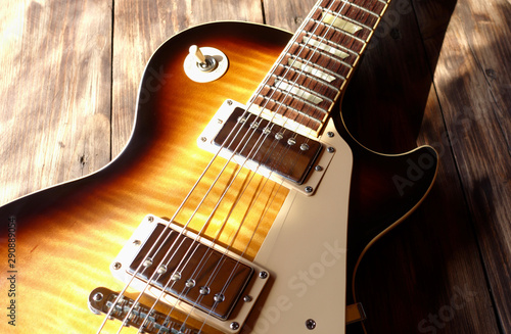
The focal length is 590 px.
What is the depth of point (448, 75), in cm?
55.4
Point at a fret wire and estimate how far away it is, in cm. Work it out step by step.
Position in the image: (289, 108)
Opposite edges: (258, 95), (322, 121)
Size in the image = √((322 - 258)² + (121 - 95)²) = 69 px
Actual size ≈ 5.3 cm
Depth = focal length × actual size / size in the image = 590 × 5.3 / 69 = 45.3 cm
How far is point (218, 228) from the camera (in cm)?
40.6
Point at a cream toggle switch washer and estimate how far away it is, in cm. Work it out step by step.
Position in the image: (205, 63)
Opposite edges: (183, 64), (228, 63)
Size in the image = √((228 - 183)² + (64 - 63)²) = 45 px
Actual size ≈ 3.6 cm
Depth = focal length × actual size / size in the image = 590 × 3.6 / 45 = 47.2 cm
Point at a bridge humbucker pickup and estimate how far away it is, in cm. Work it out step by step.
Position in the image: (193, 272)
Opposite edges: (141, 248), (240, 294)
Size in the image = √((240 - 141)² + (294 - 248)²) = 109 px
Actual size ≈ 7.1 cm
Depth = focal length × actual size / size in the image = 590 × 7.1 / 109 = 38.4 cm
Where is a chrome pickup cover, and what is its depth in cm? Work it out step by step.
Position in the image: (276, 153)
Opposite edges: (207, 125), (324, 172)
Size in the image = √((324 - 207)² + (172 - 125)²) = 126 px
Actual size ≈ 9.1 cm
Depth = focal length × actual size / size in the image = 590 × 9.1 / 126 = 42.6 cm
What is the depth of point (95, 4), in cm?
59.1
